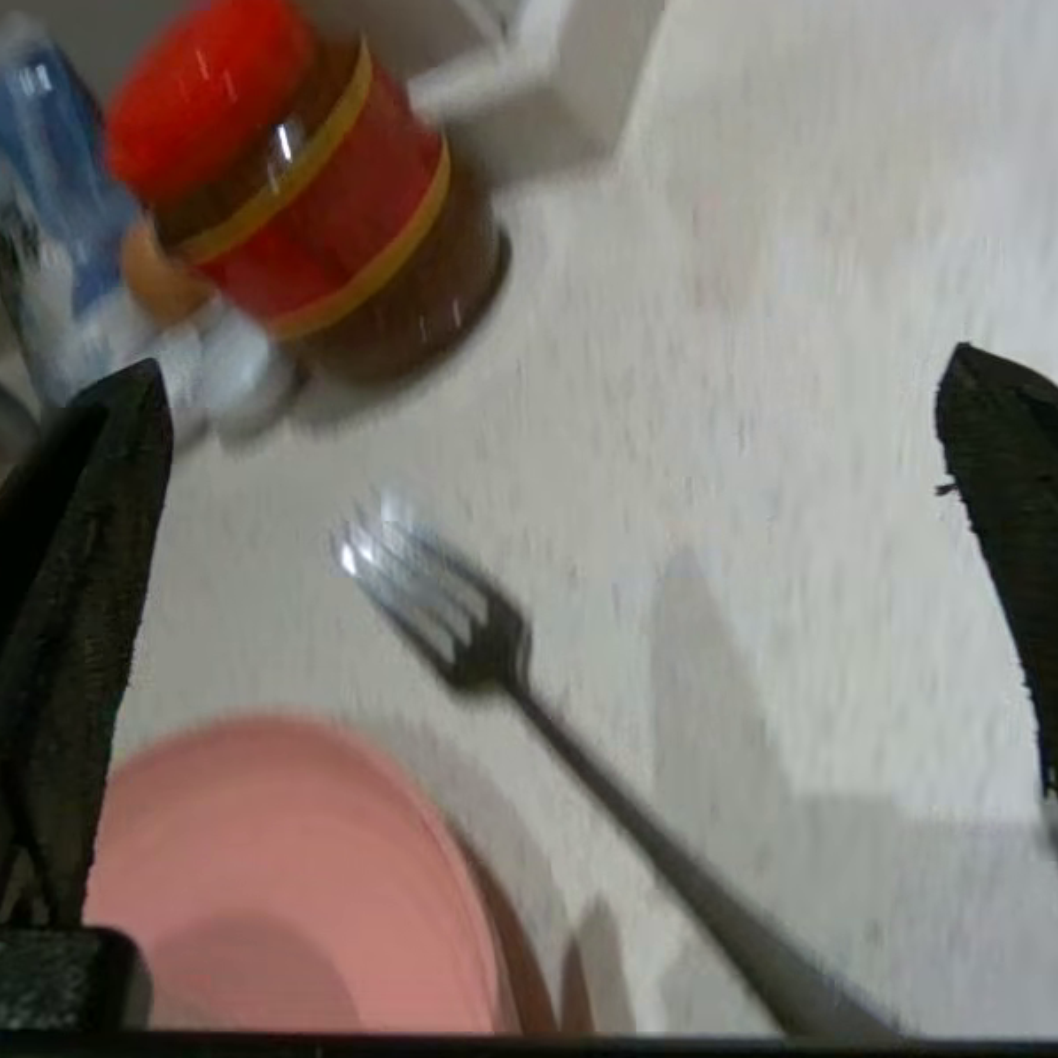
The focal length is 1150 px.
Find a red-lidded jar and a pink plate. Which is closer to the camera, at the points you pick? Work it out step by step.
Red-lidded jar: pixel (307, 197), depth ≈ 34.0 cm
Pink plate: pixel (284, 885), depth ≈ 28.1 cm
Compare the depths: 28.1 < 34.0
Closer: pink plate
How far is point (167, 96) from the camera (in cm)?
33.6
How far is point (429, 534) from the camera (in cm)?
33.9
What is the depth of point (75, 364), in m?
0.498
